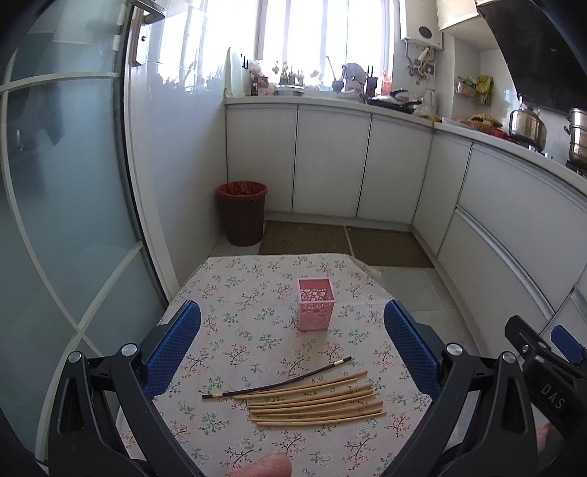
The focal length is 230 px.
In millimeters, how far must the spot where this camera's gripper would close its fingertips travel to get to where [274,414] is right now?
336

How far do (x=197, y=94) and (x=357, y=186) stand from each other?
99.2cm

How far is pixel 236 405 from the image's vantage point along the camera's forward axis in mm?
323

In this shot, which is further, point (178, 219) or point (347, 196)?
point (347, 196)

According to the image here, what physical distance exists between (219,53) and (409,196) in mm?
1372

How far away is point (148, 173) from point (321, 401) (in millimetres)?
587

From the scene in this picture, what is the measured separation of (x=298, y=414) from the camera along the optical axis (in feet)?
1.04

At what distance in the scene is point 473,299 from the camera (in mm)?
715

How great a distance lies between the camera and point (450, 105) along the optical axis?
112.1 cm

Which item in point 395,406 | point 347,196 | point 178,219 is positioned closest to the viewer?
point 395,406

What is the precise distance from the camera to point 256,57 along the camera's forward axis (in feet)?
4.53

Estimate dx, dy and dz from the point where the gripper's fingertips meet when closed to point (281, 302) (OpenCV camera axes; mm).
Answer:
(-30, 125, 432)

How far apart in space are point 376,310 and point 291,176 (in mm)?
944

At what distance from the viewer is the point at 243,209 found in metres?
1.10

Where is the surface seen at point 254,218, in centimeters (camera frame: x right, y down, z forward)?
(-20.4, -10.7, 115.8)

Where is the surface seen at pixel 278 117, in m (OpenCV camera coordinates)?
(-0.082, -0.657, 1.099)

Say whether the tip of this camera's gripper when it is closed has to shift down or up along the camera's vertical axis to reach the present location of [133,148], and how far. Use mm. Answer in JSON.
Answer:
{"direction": "up", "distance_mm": 216}

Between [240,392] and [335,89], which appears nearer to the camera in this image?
[240,392]

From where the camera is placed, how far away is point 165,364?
0.238 ft

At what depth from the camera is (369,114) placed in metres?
1.05

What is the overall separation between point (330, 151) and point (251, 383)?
115.4 cm

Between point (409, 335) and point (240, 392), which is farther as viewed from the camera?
point (240, 392)

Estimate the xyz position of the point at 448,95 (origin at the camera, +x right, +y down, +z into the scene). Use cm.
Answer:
(114.2, -105.6, 111.4)

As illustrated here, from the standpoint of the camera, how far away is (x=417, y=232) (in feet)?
4.38

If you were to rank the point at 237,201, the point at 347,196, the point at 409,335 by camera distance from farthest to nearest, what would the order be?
the point at 347,196 → the point at 237,201 → the point at 409,335

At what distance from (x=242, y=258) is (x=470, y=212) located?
38.02 inches

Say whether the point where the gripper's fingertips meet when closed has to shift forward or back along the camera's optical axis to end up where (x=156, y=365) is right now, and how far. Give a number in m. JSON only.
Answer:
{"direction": "back", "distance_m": 0.065}
